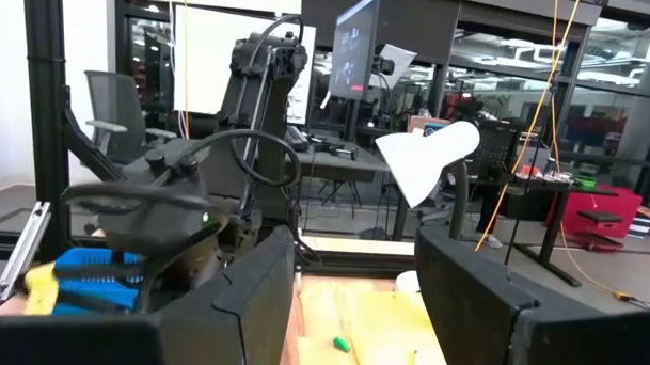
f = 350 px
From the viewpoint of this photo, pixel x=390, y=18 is 3.3 m away.
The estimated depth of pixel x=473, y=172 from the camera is 2.3 m.
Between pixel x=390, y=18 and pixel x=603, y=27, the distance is 2.4 m.
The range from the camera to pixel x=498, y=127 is 2.3 m.
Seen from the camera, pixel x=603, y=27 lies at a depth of 3.7 m.
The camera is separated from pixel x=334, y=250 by 0.8 m.
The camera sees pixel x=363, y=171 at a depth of 1.1 m.
